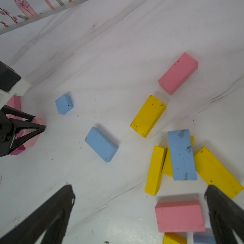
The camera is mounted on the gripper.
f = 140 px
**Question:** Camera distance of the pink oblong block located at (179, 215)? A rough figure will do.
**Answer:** The pink oblong block located at (179, 215) sits about 18 cm away.

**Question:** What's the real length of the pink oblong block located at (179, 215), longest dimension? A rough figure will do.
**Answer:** Looks like 6 cm.

